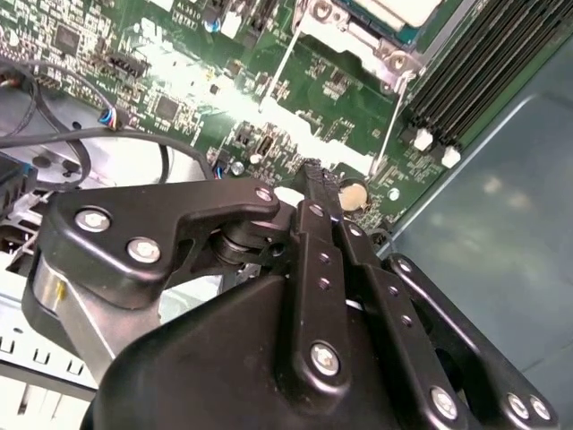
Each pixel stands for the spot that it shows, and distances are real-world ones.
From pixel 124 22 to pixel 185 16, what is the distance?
32 millimetres

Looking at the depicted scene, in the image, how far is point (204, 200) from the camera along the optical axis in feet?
0.320

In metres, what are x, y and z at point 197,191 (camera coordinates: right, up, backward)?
(-0.025, 0.006, -0.100)

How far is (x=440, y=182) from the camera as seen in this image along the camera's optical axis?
0.218 metres

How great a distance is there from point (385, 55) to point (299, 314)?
0.511ft

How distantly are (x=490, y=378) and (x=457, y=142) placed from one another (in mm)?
145

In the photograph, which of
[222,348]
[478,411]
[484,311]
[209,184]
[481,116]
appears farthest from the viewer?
[481,116]

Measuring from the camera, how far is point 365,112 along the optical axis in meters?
0.200

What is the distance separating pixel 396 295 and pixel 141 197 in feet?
0.228

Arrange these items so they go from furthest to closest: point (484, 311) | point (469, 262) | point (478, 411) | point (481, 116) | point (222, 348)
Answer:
point (481, 116) > point (469, 262) > point (484, 311) > point (478, 411) > point (222, 348)

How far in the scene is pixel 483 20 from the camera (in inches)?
6.78

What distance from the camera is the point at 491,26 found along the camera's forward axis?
0.569ft

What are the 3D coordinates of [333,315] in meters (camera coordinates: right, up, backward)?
(0.010, -0.021, -0.074)

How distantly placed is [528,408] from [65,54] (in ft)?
0.793

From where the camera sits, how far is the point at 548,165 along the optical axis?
158mm

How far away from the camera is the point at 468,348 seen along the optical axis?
0.096 metres

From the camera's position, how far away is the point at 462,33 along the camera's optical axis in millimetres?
176

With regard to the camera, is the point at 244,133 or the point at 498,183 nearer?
the point at 498,183

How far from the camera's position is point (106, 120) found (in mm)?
187

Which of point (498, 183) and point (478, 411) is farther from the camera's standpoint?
point (498, 183)

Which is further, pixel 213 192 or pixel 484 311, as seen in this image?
pixel 484 311

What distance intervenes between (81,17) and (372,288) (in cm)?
19.2

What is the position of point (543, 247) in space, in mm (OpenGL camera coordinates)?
(105, -14, -143)
